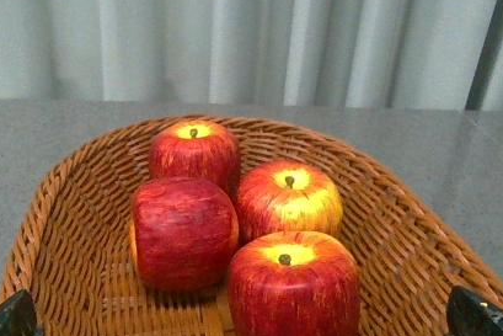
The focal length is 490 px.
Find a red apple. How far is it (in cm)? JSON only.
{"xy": [192, 148], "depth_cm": 34.0}
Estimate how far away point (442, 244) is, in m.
0.268
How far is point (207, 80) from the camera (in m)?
0.657
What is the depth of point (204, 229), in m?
0.276
